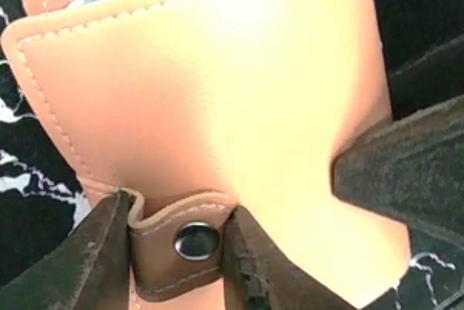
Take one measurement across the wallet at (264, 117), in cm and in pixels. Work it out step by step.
Actual span ≈ 7.2 cm
Endpoints: (82, 183), (384, 74)
Span in pixels = √((384 - 82)² + (183 - 74)²) = 321 px
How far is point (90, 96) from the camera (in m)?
0.133
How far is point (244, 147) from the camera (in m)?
0.142
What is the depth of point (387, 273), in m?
0.175
